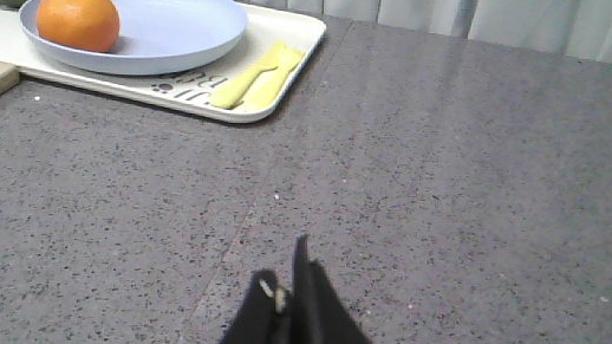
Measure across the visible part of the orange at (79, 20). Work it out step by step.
Real span ≈ 7.0 cm
Edge pixels: (37, 20), (118, 20)
Span in pixels = 118 − 37 = 81 px
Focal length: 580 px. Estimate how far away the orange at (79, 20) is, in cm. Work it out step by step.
Distance = focal length × real span ÷ span in pixels = 580 × 7.0 ÷ 81 = 50.1 cm
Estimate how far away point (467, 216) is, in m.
0.41
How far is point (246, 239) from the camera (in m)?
0.37
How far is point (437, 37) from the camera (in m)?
0.71
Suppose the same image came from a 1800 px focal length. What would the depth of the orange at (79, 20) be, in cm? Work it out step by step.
Distance = focal length × real span ÷ span in pixels = 1800 × 7.0 ÷ 81 = 155.6 cm
